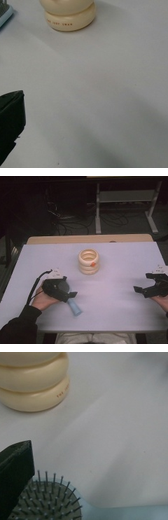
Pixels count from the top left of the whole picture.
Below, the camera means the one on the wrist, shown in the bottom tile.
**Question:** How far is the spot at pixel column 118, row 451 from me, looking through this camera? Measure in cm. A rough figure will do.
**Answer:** 19 cm

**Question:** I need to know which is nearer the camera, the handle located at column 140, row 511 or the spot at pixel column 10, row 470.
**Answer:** the spot at pixel column 10, row 470

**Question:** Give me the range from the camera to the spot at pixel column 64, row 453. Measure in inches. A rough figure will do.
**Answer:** 7 in

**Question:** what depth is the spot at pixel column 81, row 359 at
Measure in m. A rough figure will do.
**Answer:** 0.30 m

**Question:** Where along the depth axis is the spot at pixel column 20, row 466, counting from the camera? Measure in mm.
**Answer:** 76 mm

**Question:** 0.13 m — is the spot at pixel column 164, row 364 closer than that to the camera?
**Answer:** no

